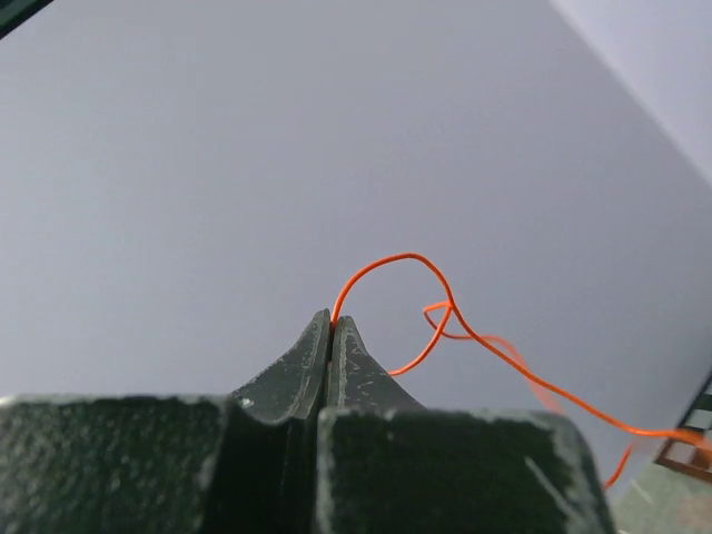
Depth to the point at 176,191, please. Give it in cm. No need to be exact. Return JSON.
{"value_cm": 66}
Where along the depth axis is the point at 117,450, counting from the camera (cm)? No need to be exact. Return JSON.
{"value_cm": 3}
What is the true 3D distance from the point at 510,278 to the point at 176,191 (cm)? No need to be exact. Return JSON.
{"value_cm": 56}
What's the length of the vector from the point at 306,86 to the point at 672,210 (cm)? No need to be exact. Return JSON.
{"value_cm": 70}
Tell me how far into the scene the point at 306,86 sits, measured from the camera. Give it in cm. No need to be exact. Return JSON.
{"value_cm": 69}
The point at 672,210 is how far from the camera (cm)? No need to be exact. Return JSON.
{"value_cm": 80}
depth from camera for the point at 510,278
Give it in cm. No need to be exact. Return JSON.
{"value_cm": 75}
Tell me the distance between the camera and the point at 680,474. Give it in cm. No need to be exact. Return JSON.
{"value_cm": 70}
